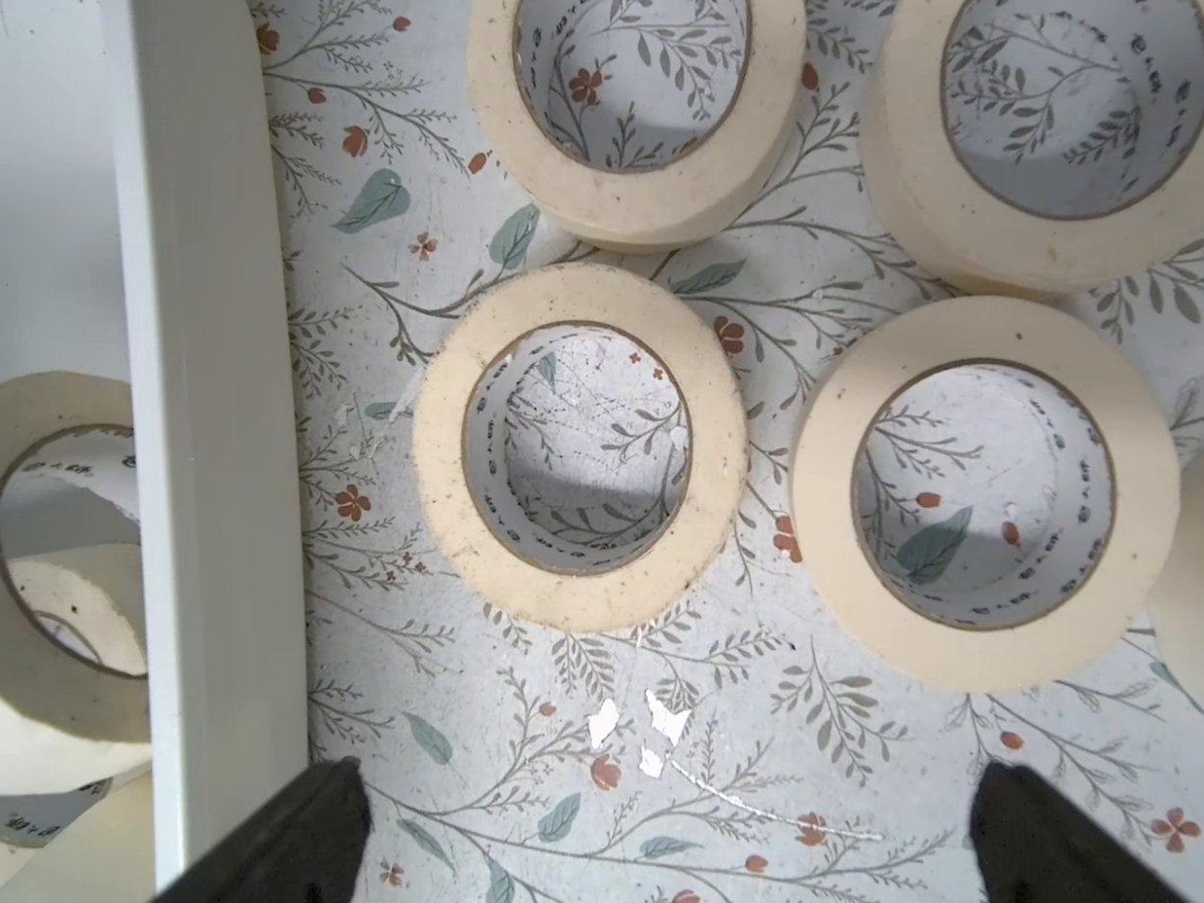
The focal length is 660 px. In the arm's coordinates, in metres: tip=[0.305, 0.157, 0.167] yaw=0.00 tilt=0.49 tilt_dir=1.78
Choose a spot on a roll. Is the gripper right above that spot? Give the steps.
Roll: at (1077, 79)
Spot straight below the gripper: (725, 575)
Error right in the image ~ 0.127 m
Error up in the image ~ 0.172 m
Image right, in the arm's axes = (cos(yaw), sin(yaw)) = (cos(0.00), sin(0.00)) = (1.000, 0.000)
Image up, in the arm's axes = (-sin(yaw), cos(yaw)) = (0.000, 1.000)
Move = error right * image right + error up * image up = 0.127 * (1.000, 0.000) + 0.172 * (0.000, 1.000) = (0.127, 0.172) m
Target = tip + move = (0.305, 0.157) + (0.127, 0.172) = (0.432, 0.329) m
Length of the move = sqrt(0.127**2 + 0.172**2) = 0.214 m
Lined up (within 0.02 m)? 0.214 >= 0.02, so no
